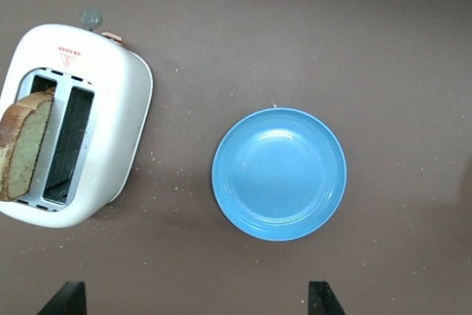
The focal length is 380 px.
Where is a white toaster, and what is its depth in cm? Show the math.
Location: (100, 81)
Edges: (26, 222), (84, 30)
Size in the image = sqrt((84 - 26)^2 + (222 - 30)^2) = 201 px
Actual size: about 21.6 cm
Distance = focal length * actual size / size in the image = 380 * 21.6 / 201 = 40.8 cm
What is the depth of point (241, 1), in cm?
55.4
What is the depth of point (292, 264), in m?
0.593
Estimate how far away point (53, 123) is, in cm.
40.5
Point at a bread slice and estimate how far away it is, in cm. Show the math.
Location: (20, 130)
Edges: (1, 200), (31, 94)
Size in the image = sqrt((31 - 1)^2 + (200 - 94)^2) = 110 px
Actual size: about 10.7 cm
Distance = focal length * actual size / size in the image = 380 * 10.7 / 110 = 37.0 cm
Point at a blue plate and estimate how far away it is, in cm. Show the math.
Location: (280, 164)
Edges: (212, 174), (345, 174)
Size in the image = 345 - 212 = 133 px
Actual size: about 19.8 cm
Distance = focal length * actual size / size in the image = 380 * 19.8 / 133 = 56.6 cm
